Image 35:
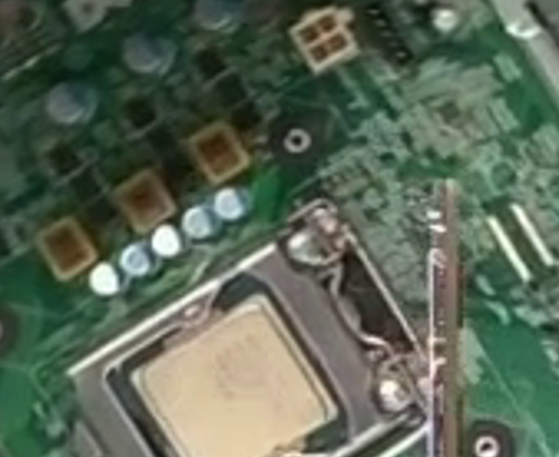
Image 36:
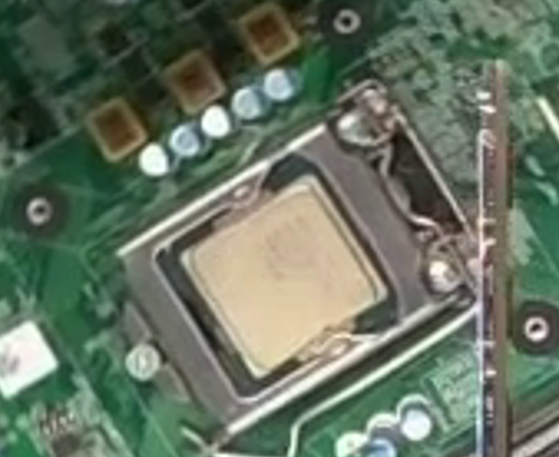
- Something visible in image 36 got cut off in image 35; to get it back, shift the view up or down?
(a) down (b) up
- a
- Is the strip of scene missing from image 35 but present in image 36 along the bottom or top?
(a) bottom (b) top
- a
